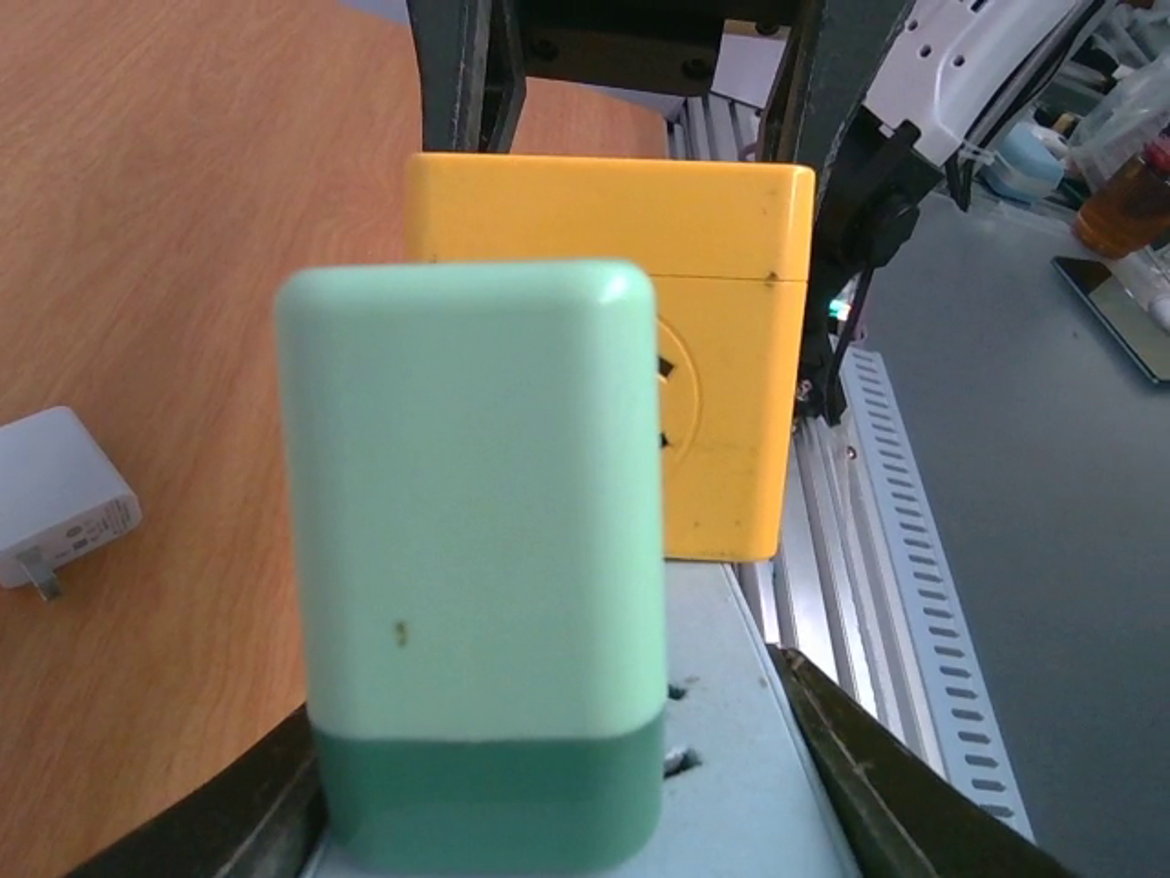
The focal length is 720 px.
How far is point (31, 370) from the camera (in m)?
0.317
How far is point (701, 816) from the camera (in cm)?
6.7
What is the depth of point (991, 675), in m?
0.380
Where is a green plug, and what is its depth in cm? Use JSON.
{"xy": [474, 531], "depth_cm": 6.0}
